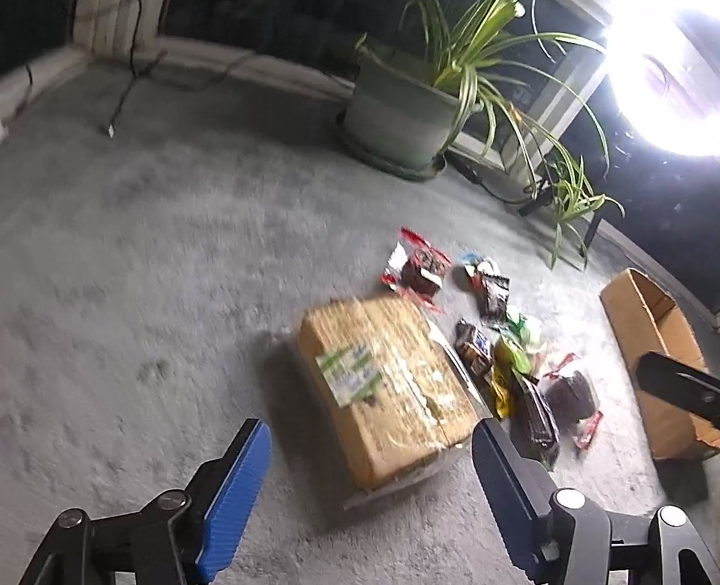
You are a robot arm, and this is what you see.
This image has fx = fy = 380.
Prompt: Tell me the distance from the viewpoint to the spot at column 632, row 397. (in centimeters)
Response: 34.6

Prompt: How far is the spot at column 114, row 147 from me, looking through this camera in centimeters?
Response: 29.1

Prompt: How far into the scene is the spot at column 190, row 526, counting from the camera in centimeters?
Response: 6.3

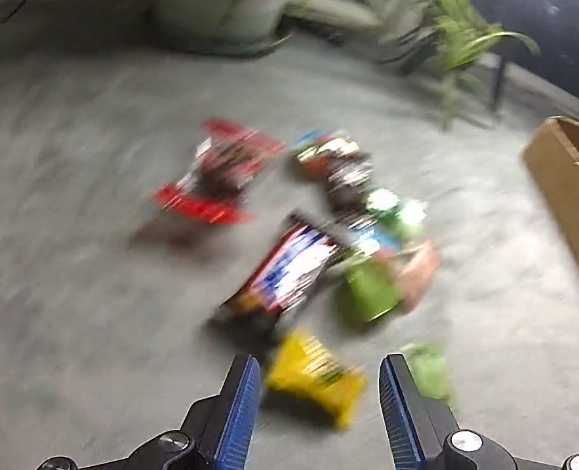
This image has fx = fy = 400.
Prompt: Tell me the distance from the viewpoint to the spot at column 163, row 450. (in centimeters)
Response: 7.4

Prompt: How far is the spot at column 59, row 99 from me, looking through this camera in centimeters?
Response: 26.9

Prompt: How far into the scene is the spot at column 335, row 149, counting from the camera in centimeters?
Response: 27.1

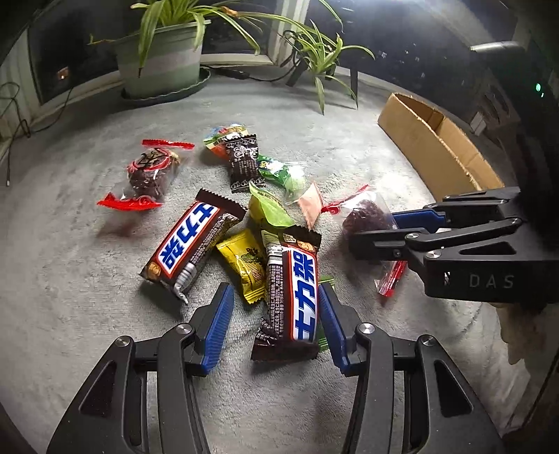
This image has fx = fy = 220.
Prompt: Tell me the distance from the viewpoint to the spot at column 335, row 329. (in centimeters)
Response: 8.2

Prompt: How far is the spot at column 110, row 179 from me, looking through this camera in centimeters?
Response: 15.7

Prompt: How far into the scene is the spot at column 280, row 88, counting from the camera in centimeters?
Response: 29.7

